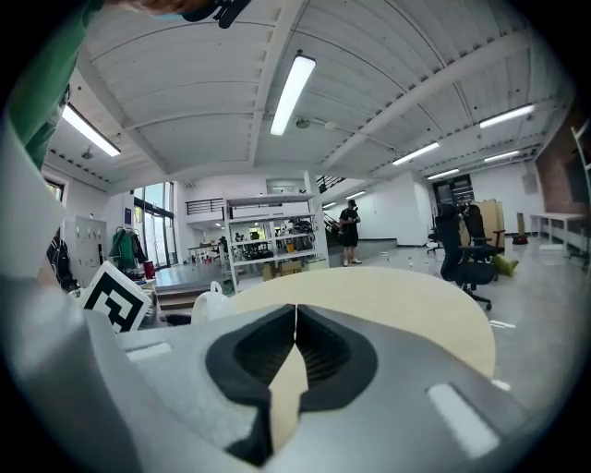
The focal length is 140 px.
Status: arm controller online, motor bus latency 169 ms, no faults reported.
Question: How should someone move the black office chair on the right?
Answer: Roll it gently by its backrest.

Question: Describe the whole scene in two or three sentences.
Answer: A wide fisheye view shows a large, bright indoor space with a white ceiling and long strip lights. A gripper points over a pale round tabletop, with metal shelving and a person dressed in dark clothes behind it. Black office chairs stand on the right, and a black-and-white square marker is on the left.

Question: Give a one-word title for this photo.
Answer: Workshop

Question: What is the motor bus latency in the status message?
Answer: 169 ms

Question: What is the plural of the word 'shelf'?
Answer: Shelves

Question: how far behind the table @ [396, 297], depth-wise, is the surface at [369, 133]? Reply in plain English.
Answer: About 5.3 feet.

